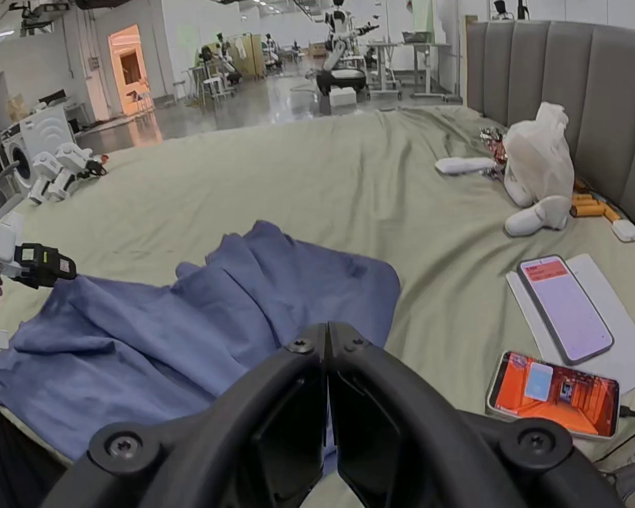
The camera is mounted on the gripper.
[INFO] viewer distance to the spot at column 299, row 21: 212.1 inches
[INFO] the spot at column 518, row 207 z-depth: 17.2 inches
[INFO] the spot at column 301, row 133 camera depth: 35.0 inches
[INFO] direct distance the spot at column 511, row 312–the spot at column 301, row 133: 31.9 inches
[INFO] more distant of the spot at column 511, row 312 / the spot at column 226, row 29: The spot at column 226, row 29
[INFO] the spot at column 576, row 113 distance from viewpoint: 16.3 inches
